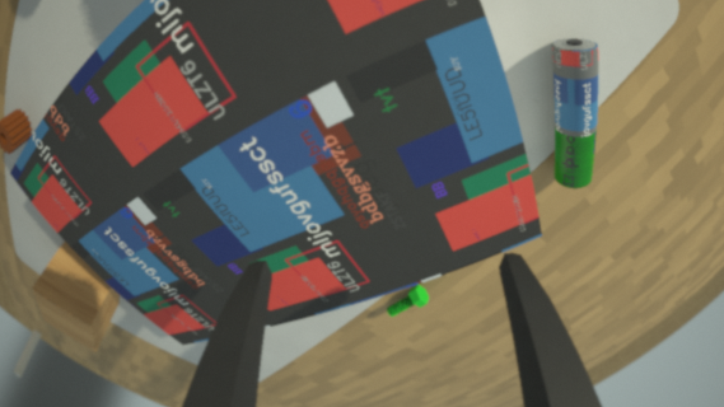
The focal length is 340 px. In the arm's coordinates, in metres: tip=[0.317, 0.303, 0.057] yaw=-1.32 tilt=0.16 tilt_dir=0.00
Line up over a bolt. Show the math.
Bolt: pixel (406, 302)
Going straight down, the gripper lands at: (380, 204)
Error right in the picture: about 0.015 m
Error up in the picture: about -0.103 m
Picture right, in the arm's axes = (cos(yaw), sin(yaw)) = (cos(-1.32), sin(-1.32)) = (0.248, -0.969)
Picture up, in the arm's axes = (-sin(yaw), cos(yaw)) = (0.969, 0.248)
Move = error right * picture right + error up * picture up = 0.015 * (0.248, -0.969) + (-0.103) * (0.969, 0.248) = (-0.096, -0.040) m
Target = tip + move = (0.317, 0.303) + (-0.096, -0.040) = (0.221, 0.263) m
Length of the move = sqrt((-0.096)^2 + (-0.040)^2) = 0.104 m
Lined up before moving (within 0.02 m)? 0.104 >= 0.02, so no
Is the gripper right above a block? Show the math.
Block: pixel (75, 298)
Going straight down, the gripper lands at: (380, 204)
Error right in the picture: about -0.213 m
Error up in the picture: about -0.068 m
Picture right, in the arm's axes = (cos(yaw), sin(yaw)) = (cos(-1.32), sin(-1.32)) = (0.248, -0.969)
Picture up, in the arm's axes = (-sin(yaw), cos(yaw)) = (0.969, 0.248)
Move = error right * picture right + error up * picture up = -0.213 * (0.248, -0.969) + (-0.068) * (0.969, 0.248) = (-0.119, 0.190) m
Target = tip + move = (0.317, 0.303) + (-0.119, 0.190) = (0.198, 0.493) m
Length of the move = sqrt((-0.119)^2 + 0.190^2) = 0.224 m
Lined up (within 0.02 m)? 0.224 >= 0.02, so no
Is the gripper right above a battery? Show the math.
Battery: pixel (575, 110)
Going straight down, the gripper lands at: (380, 204)
Error right in the picture: about 0.086 m
Error up in the picture: about 0.032 m
Picture right, in the arm's axes = (cos(yaw), sin(yaw)) = (cos(-1.32), sin(-1.32)) = (0.248, -0.969)
Picture up, in the arm's axes = (-sin(yaw), cos(yaw)) = (0.969, 0.248)
Move = error right * picture right + error up * picture up = 0.086 * (0.248, -0.969) + 0.032 * (0.969, 0.248) = (0.052, -0.075) m
Target = tip + move = (0.317, 0.303) + (0.052, -0.075) = (0.369, 0.228) m
Length of the move = sqrt(0.052^2 + (-0.075)^2) = 0.091 m
Lined up (within 0.02 m)? 0.091 >= 0.02, so no
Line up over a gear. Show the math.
Gear: pixel (13, 131)
Going straight down, the gripper lands at: (380, 204)
Error right in the picture: about -0.215 m
Error up in the picture: about 0.048 m
Picture right, in the arm's axes = (cos(yaw), sin(yaw)) = (cos(-1.32), sin(-1.32)) = (0.248, -0.969)
Picture up, in the arm's axes = (-sin(yaw), cos(yaw)) = (0.969, 0.248)
Move = error right * picture right + error up * picture up = -0.215 * (0.248, -0.969) + 0.048 * (0.969, 0.248) = (-0.007, 0.220) m
Target = tip + move = (0.317, 0.303) + (-0.007, 0.220) = (0.310, 0.523) m
Length of the move = sqrt((-0.007)^2 + 0.220^2) = 0.220 m
Lined up before moving (within 0.02 m)? 0.220 >= 0.02, so no
